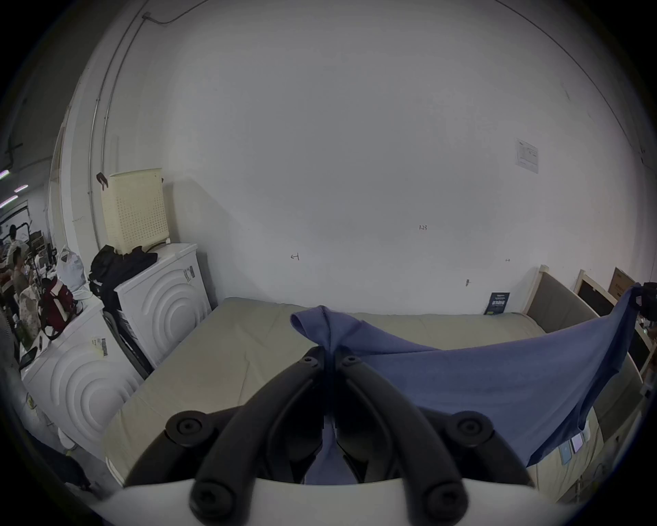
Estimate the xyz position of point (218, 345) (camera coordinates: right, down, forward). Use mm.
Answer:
(-482, 359, 717)

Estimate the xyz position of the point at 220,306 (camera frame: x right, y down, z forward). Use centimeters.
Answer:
(-61.8, 24.3, 98.8)

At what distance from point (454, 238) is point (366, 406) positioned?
40.58 inches

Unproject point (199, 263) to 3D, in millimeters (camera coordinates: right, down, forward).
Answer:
(-892, 0, 1155)

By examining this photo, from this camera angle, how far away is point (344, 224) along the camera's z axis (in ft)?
3.033

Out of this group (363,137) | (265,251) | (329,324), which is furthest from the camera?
(265,251)

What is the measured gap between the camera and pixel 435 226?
2.806 ft

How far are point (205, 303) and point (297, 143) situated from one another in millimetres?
1070

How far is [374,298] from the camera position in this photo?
3.416 ft

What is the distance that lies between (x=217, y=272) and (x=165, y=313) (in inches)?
18.50

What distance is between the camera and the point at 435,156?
73.3 centimetres

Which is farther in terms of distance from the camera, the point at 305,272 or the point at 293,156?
the point at 305,272

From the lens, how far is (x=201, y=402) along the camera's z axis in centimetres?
45.5

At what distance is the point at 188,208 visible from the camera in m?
1.015

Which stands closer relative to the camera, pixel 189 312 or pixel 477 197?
pixel 477 197

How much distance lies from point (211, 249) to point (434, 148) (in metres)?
1.364

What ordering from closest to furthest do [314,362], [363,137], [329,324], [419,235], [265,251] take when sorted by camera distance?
[314,362]
[329,324]
[363,137]
[419,235]
[265,251]

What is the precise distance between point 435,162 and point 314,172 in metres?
0.579

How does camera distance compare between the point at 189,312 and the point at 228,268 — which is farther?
the point at 228,268

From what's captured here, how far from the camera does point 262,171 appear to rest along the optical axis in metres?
0.878

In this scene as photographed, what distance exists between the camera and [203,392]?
49.5cm

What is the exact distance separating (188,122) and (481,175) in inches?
67.24

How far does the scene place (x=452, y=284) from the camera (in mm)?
945
